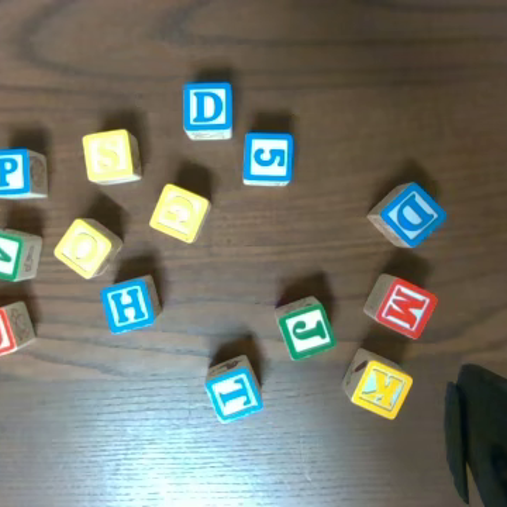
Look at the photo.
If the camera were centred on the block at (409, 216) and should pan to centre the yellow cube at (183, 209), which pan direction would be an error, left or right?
right

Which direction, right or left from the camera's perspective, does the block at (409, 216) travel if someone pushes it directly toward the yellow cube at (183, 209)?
left

